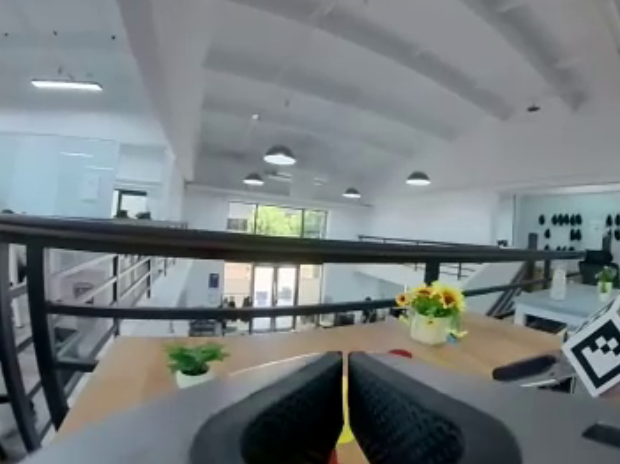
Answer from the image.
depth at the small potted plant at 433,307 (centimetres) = 67.7
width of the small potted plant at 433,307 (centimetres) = 16.0
